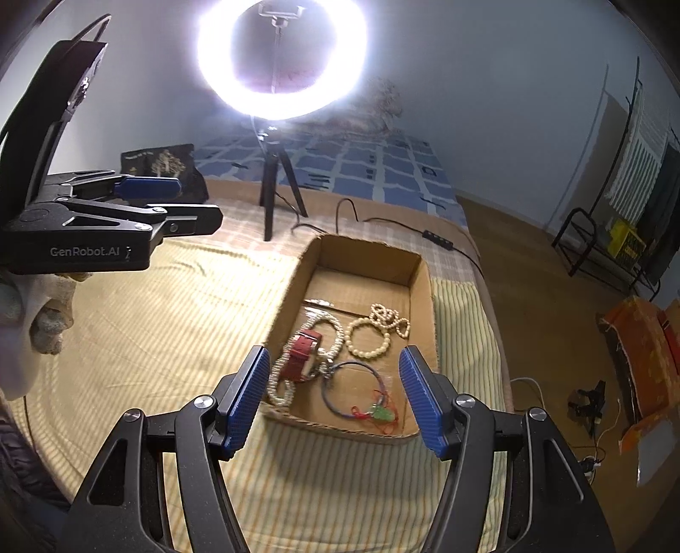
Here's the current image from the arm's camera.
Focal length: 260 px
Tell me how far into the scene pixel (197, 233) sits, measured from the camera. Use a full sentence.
In this image, the depth of pixel (197, 233) is roughly 143 mm.
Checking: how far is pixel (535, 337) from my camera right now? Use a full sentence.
Measured from the camera, pixel (535, 337) is 799 mm away.
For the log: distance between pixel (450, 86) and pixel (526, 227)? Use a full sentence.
Measured in 3D, the distance from pixel (450, 86) to pixel (526, 227) is 1077 mm.
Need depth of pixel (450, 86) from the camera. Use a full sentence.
Pixel (450, 86) appears at a camera distance of 1093 mm.
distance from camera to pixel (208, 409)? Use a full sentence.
From the viewpoint of this photo, pixel (208, 409) is 70 mm away.
